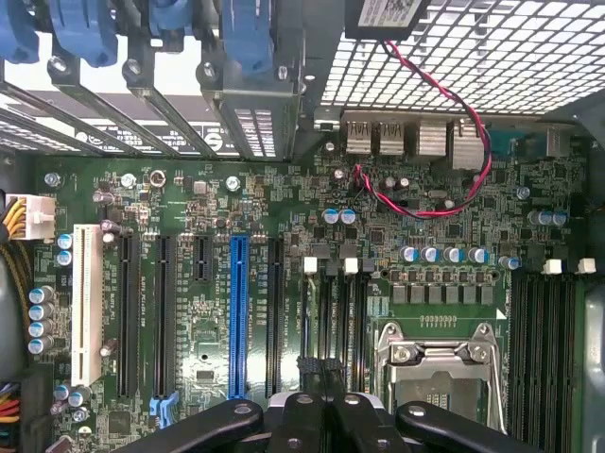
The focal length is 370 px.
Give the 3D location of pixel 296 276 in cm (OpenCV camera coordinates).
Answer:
(-0.3, 2.7, 21.6)

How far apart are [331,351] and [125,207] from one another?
0.145 meters

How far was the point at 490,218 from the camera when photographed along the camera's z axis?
0.222 meters

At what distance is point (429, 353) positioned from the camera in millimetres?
215

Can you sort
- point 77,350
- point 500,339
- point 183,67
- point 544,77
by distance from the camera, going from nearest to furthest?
point 183,67 → point 544,77 → point 77,350 → point 500,339

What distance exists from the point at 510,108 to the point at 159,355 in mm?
223

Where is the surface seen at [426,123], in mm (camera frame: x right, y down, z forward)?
(64, -55, 190)

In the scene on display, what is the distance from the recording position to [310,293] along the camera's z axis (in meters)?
0.213

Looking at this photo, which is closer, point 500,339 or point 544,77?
point 544,77

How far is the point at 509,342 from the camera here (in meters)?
0.224

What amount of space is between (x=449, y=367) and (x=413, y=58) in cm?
17.0

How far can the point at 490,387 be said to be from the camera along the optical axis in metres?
0.218

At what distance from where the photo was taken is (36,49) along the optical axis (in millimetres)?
99

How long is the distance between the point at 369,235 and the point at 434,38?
4.82 inches

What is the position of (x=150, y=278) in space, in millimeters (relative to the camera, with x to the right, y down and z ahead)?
(-86, 28, 213)

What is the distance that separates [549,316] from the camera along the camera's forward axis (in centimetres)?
22.1

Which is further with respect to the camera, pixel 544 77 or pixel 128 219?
pixel 128 219

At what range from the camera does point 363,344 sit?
21.7 cm

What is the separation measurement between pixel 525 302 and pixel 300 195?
149 mm

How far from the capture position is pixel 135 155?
0.682ft

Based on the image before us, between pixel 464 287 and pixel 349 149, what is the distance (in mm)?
104

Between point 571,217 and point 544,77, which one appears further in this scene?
point 571,217

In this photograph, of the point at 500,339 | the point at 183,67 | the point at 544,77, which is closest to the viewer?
the point at 183,67
